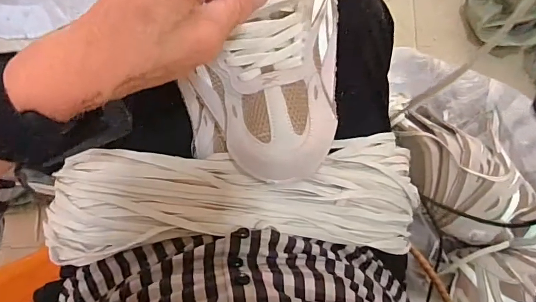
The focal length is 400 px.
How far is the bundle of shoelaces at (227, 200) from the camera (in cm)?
39.6
